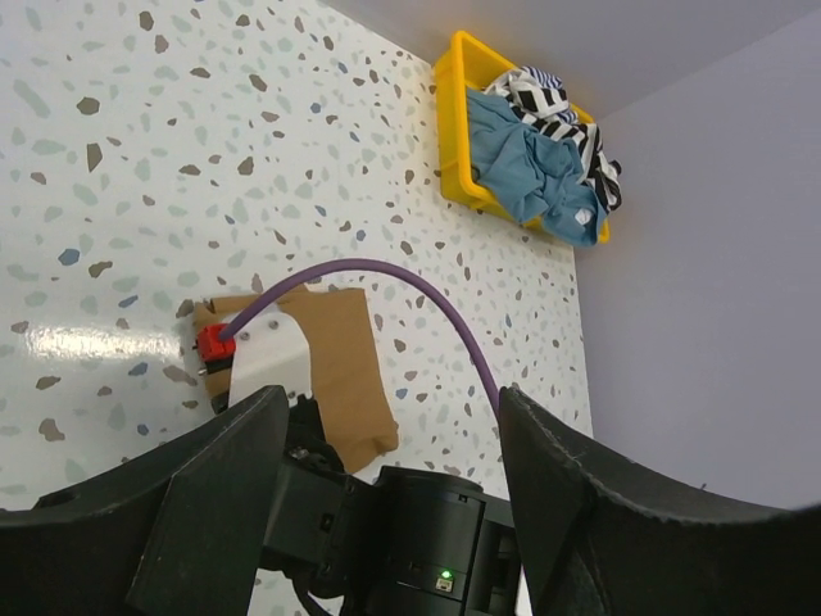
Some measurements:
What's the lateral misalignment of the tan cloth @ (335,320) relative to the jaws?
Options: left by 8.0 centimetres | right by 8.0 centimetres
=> left by 8.0 centimetres
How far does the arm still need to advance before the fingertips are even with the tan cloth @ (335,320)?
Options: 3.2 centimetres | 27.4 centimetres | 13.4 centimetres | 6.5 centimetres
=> 27.4 centimetres
